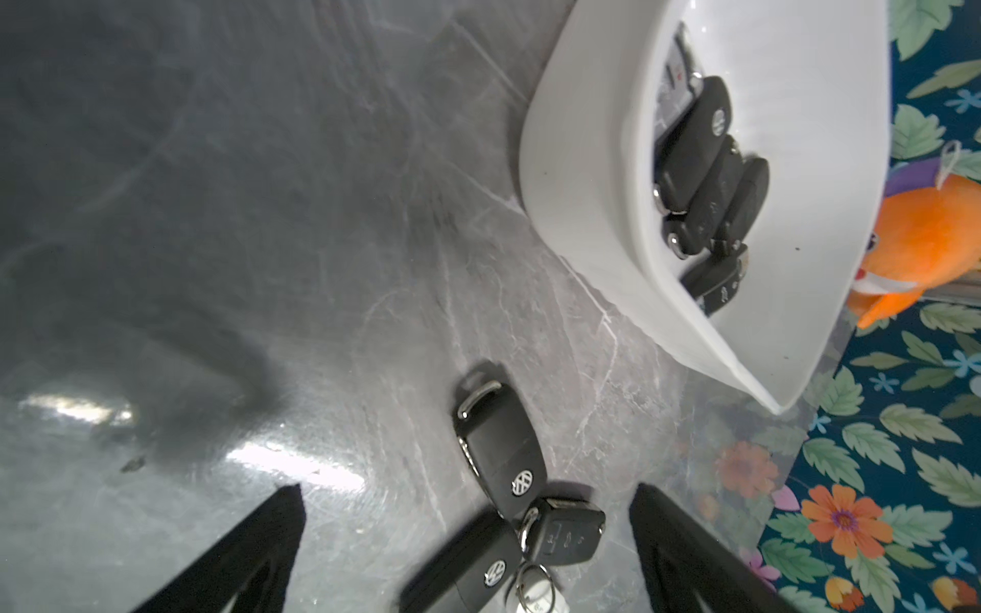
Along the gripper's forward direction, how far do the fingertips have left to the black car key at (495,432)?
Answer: 0.049 metres from the fingertips.
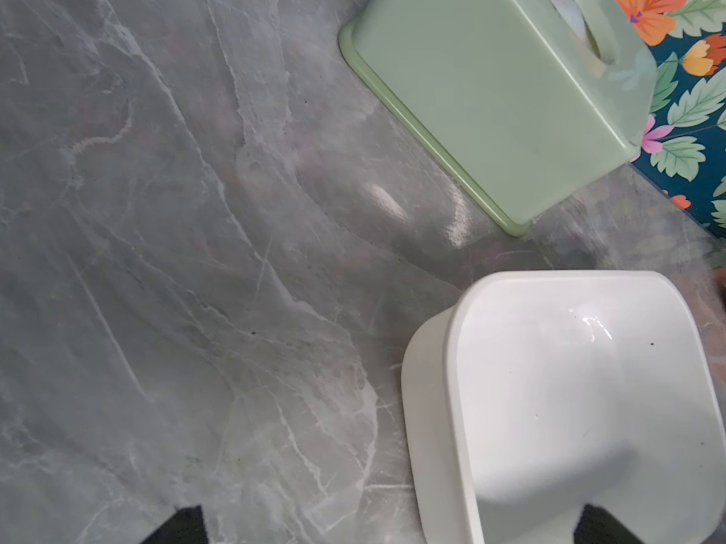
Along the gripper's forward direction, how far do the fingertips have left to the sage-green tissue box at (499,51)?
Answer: 0.192 metres from the fingertips.
